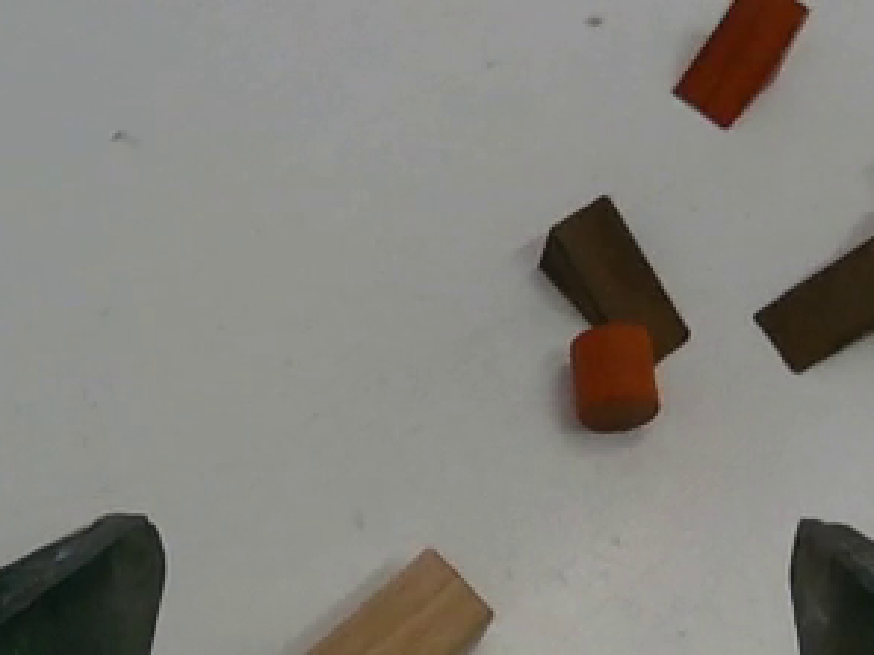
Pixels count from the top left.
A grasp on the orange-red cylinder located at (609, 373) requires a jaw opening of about 3.0 cm.
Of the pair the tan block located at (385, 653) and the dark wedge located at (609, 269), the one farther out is the dark wedge.
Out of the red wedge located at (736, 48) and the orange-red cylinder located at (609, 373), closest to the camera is the orange-red cylinder.
